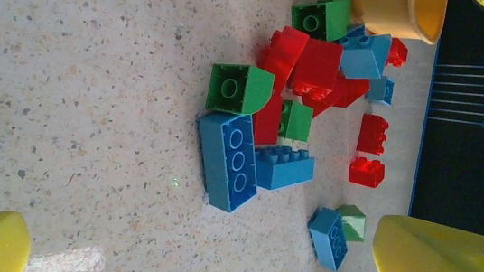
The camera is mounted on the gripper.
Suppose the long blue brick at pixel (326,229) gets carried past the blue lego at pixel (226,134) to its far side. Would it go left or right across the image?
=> left
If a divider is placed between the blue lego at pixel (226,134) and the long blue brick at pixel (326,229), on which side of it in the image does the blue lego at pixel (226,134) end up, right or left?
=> left
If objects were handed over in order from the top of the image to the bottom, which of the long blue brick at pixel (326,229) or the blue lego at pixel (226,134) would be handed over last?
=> the long blue brick
